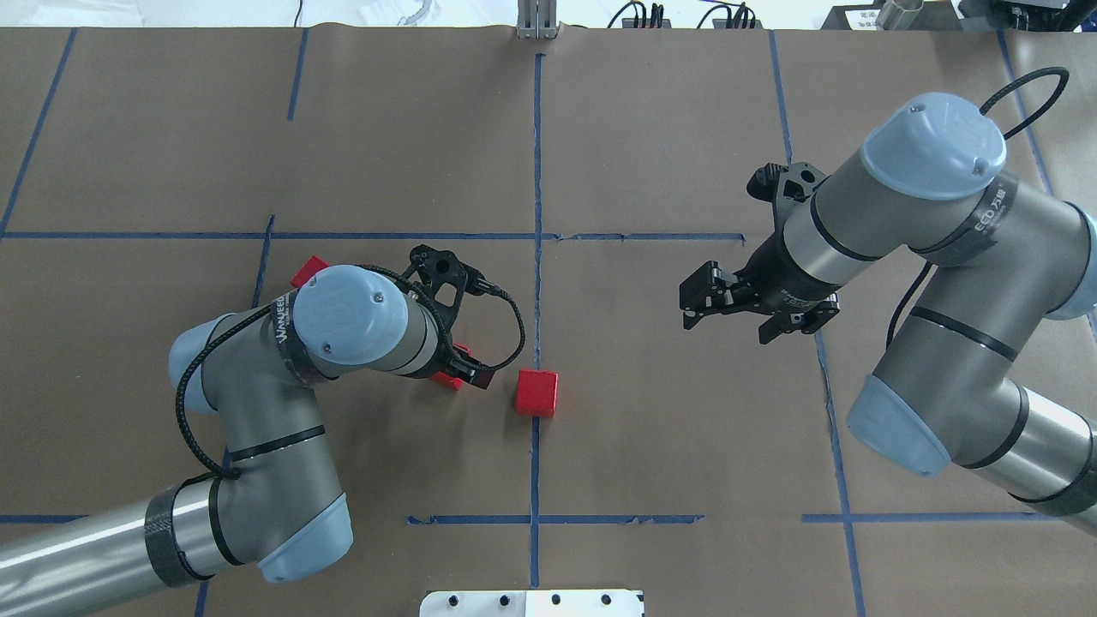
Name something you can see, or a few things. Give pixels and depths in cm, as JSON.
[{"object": "aluminium frame post", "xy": [535, 19], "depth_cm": 99.3}]
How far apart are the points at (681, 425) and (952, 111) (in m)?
0.504
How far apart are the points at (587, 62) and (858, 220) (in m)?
0.698
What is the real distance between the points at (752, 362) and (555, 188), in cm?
39.1
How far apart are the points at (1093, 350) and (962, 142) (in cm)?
69.7
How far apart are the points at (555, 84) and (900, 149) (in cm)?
69.2
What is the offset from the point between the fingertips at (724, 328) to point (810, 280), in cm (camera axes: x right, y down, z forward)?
3.2, -4.7, -14.9
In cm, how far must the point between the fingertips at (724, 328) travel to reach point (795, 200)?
17.8
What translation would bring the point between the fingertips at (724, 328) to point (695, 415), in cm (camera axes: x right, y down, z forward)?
-0.1, 12.0, 13.2
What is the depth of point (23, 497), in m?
0.760
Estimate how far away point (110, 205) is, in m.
0.907
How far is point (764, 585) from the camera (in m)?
0.734
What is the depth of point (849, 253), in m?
0.465
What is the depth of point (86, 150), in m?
0.939
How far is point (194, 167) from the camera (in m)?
0.934
